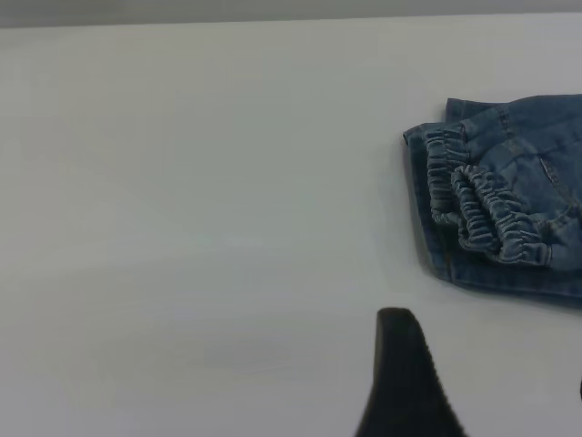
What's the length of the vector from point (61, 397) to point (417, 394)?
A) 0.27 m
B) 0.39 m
B
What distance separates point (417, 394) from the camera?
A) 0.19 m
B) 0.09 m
B
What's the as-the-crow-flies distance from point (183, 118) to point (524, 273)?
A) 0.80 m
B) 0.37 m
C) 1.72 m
B
